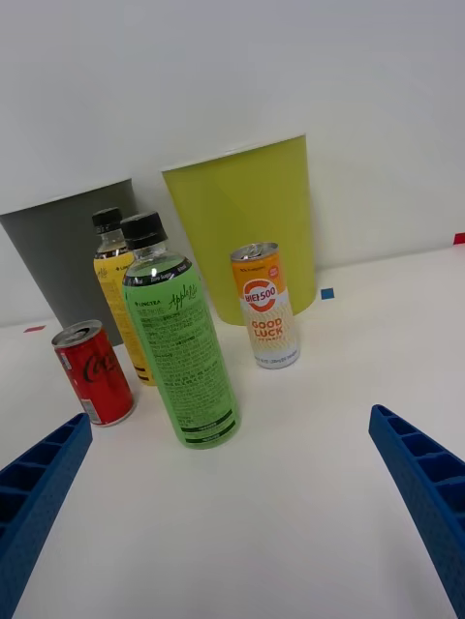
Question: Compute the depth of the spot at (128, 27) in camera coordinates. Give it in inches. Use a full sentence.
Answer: Seen from the camera, the spot at (128, 27) lies at a depth of 20.6 in.

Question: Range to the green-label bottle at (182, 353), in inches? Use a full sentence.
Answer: The green-label bottle at (182, 353) has a depth from the camera of 11.7 in.

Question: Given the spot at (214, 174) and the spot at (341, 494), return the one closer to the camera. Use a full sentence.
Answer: In this photo, of the spot at (214, 174) and the spot at (341, 494), the one closer to the camera is the spot at (341, 494).

